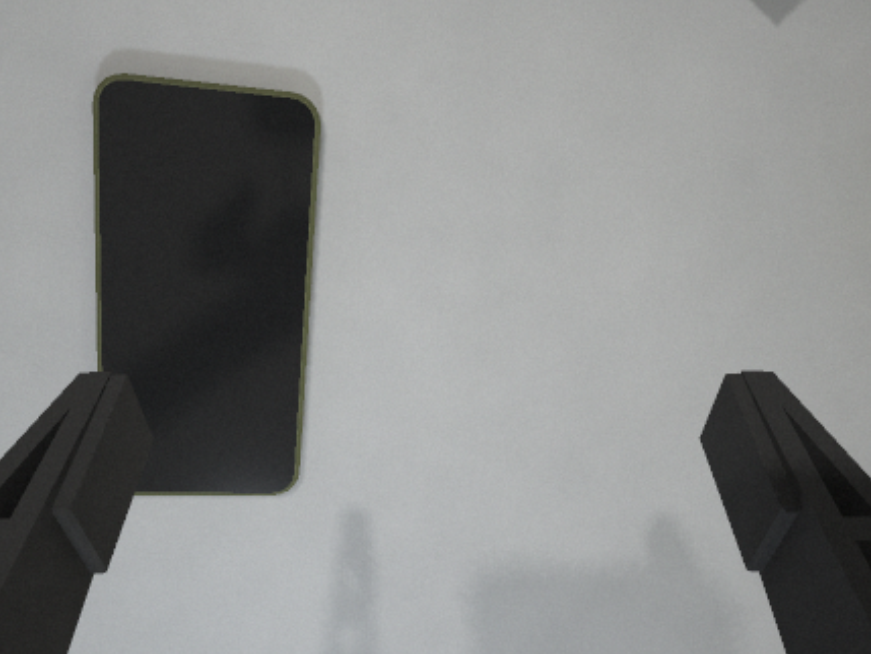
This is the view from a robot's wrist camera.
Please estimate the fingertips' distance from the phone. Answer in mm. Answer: 163 mm
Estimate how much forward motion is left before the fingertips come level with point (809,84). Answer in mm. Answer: 193 mm
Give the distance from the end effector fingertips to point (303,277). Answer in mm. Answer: 156 mm
